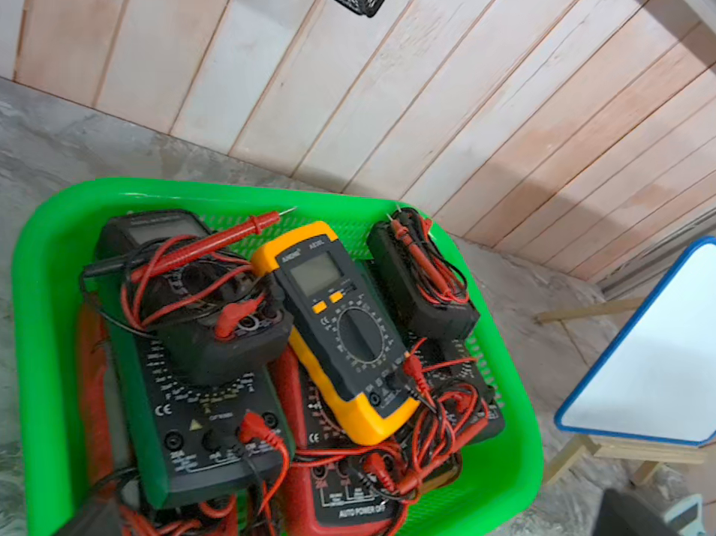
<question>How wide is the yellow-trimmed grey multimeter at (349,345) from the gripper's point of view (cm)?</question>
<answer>Around 6.5 centimetres</answer>
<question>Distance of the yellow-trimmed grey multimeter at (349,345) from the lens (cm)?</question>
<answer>Around 32.2 centimetres</answer>
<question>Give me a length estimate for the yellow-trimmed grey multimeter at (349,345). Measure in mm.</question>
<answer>Around 137 millimetres</answer>
